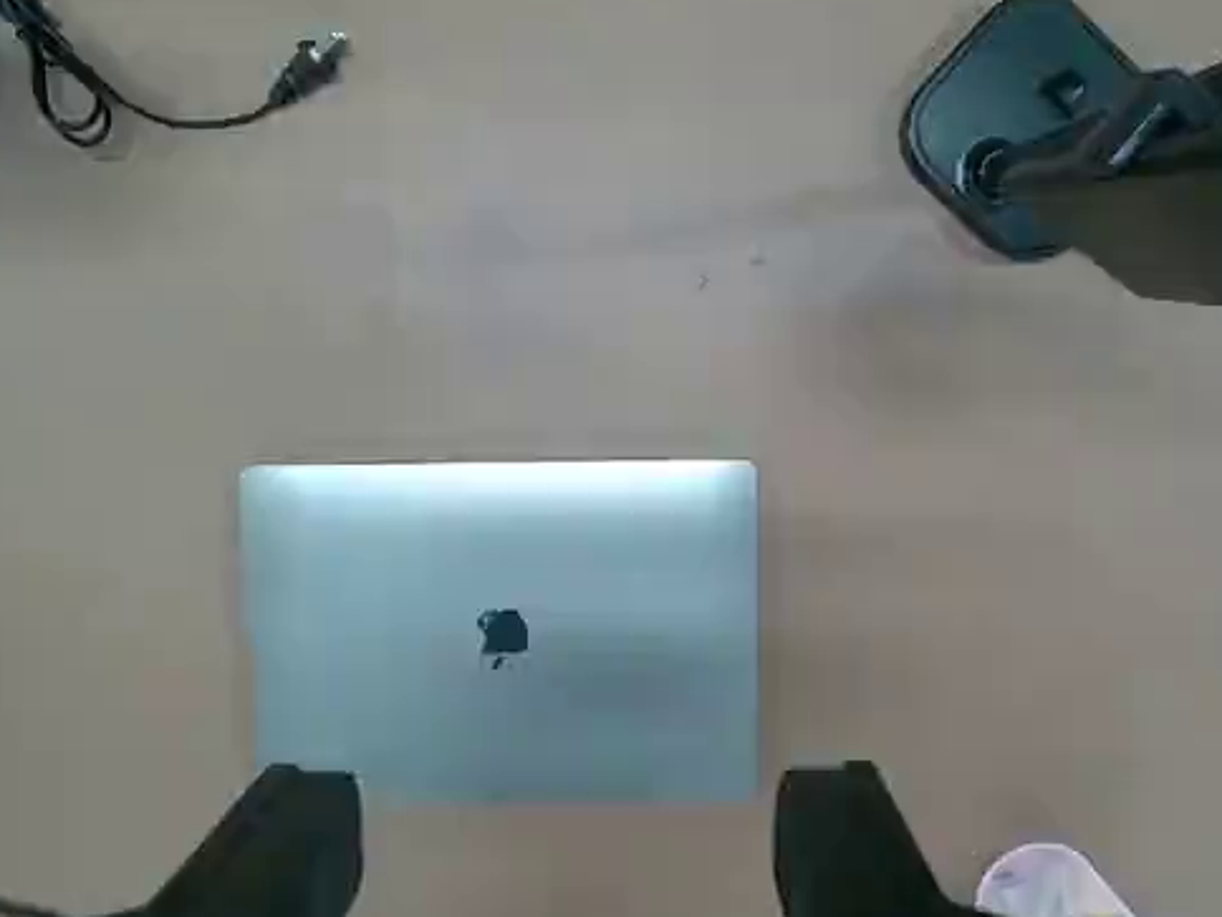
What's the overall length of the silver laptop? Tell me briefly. About 30.7 cm.
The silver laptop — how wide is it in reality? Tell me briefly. I'd put it at 21.0 cm.
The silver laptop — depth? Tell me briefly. Its depth is about 58.7 cm.
